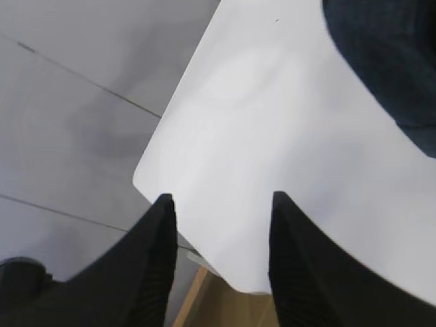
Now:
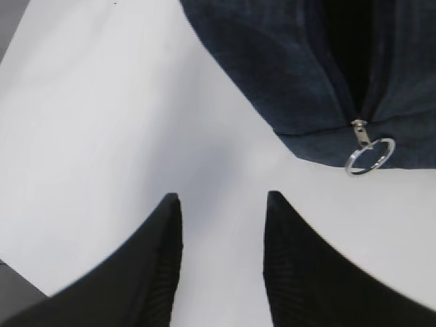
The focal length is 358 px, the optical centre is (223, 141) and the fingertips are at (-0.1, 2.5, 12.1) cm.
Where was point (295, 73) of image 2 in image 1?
[411, 72]
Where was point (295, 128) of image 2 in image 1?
[414, 120]
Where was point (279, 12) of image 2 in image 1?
[395, 25]
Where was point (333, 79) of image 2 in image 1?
out of view
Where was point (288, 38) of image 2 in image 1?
[402, 44]
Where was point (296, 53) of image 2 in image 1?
[410, 56]
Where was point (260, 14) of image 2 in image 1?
[380, 27]
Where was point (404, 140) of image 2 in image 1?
out of view
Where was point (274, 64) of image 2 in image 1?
[393, 65]
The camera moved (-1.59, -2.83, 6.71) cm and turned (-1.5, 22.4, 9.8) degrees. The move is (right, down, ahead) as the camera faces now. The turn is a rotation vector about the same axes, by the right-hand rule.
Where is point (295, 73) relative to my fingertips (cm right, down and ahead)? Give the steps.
Match in image 1: (411, 72)
Lens distortion: small
Without the rotation = (411, 72) rotated by (1.5, -22.4, -9.8) degrees = (244, 53)
Shift in x = 244 - 295 = -51 px
Pixels from centre = 244 - 223 = 21 px
Depth = (focal length * move right - pixels from centre * move ahead) / shift = (358 * (-1.59) - 21 * 6.71) / (-51) = (-569.22 - 140.91) / (-51) = -710.13 / (-51) = 13.9 cm
Right of the camera = (x - centre x) * depth / focal length = (295 - 223) * 13.9 / 358 = 2.8 cm
Down from the camera = (y - centre y) * depth / focal length = (73 - 141) * 13.9 / 358 = -2.6 cm
From the fingertips = (right, down, depth) - fingertips = (2.8, -2.6, 13.9) - (-0.1, 2.5, 12.1) = (2.9, -5.1, 1.8) cm
Between the fingers? no
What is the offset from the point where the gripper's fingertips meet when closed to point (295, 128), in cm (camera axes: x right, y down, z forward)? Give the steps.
Match in image 1: (414, 120)
Lens distortion: small
Without the rotation = (414, 120) rotated by (1.5, -22.4, -9.8) degrees = (253, 96)
Shift in x = 253 - 295 = -42 px
Pixels from centre = 253 - 223 = 30 px
Depth = (focal length * move right - pixels from centre * move ahead) / shift = (358 * (-1.59) - 30 * 6.71) / (-42) = (-569.22 - 201.3) / (-42) = -770.52 / (-42) = 18.3 cm
Right of the camera = (x - centre x) * depth / focal length = (295 - 223) * 18.3 / 358 = 3.7 cm
Down from the camera = (y - centre y) * depth / focal length = (128 - 141) * 18.3 / 358 = -0.7 cm
From the fingertips = (right, down, depth) - fingertips = (3.7, -0.7, 18.3) - (-0.1, 2.5, 12.1) = (3.8, -3.2, 6.2) cm
Between the fingers? no
